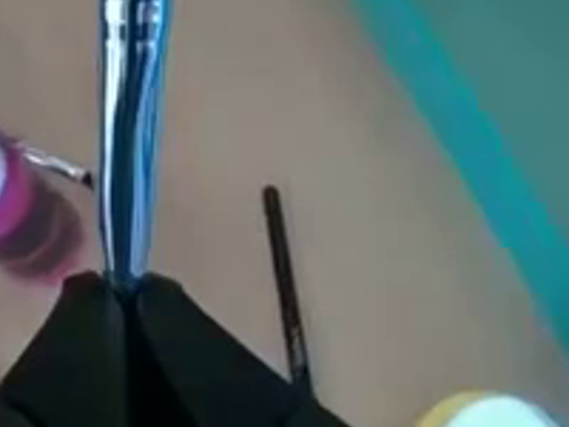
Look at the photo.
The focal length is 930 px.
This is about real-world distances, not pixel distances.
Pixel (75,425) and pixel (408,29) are 22.4 centimetres apart.
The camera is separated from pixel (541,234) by 26.7 centimetres.
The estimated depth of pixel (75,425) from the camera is 6.8 centimetres.
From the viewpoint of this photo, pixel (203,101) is 33.8 centimetres away.
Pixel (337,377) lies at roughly 31.1 centimetres from the camera.
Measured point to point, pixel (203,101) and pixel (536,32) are 11.3 centimetres apart.
